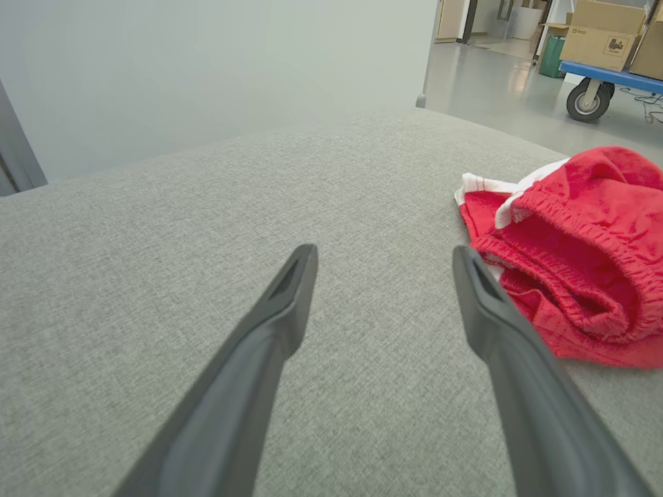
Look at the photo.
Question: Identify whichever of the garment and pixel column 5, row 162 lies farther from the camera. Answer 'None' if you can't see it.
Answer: Pixel column 5, row 162

